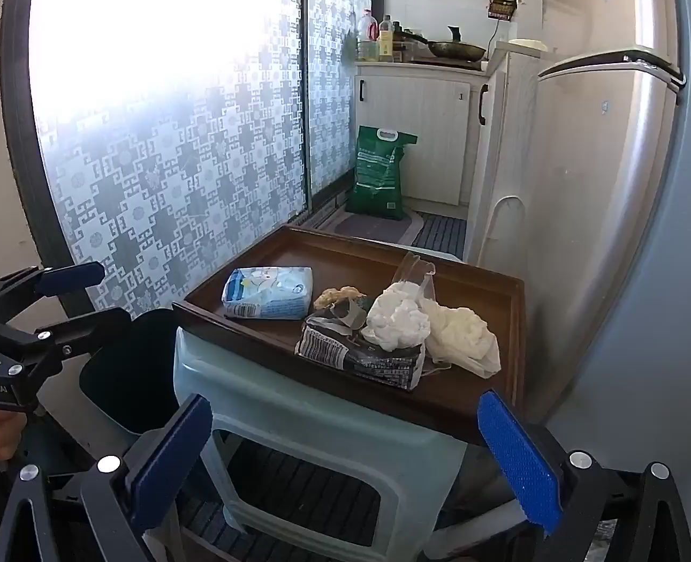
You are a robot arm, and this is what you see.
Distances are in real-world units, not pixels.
1. The point at 566,323 and the point at 294,205: distance?
104.9cm
2. What's the camera-distance offset of the point at 300,209 beyond the point at 201,48?
65.1cm
3. What's the depth of the point at 566,323 in this frame?
22.3cm
